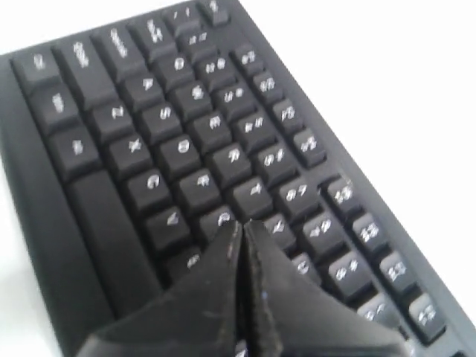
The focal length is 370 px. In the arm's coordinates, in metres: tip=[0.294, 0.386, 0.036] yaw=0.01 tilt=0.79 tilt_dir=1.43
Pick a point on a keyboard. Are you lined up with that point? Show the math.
Keyboard: pixel (159, 126)
Where the gripper would land if it went straight down: (229, 277)
Gap right in the image ≈ -0.033 m
Gap up in the image ≈ 0.065 m
Image right, in the arm's axes = (cos(yaw), sin(yaw)) = (cos(0.01), sin(0.01)) = (1.000, 0.010)
Image up, in the arm's axes = (-sin(yaw), cos(yaw)) = (-0.010, 1.000)
Move = gap right × image right + gap up × image up = -0.033 × (1.000, 0.010) + 0.065 × (-0.010, 1.000) = (-0.034, 0.065) m
Goal = tip + move = (0.294, 0.386) + (-0.034, 0.065) = (0.260, 0.451) m
Length of the move = √((-0.034)² + 0.065²) = 0.073 m
Lined up (within 0.02 m)? 0.073 ≥ 0.02, so no
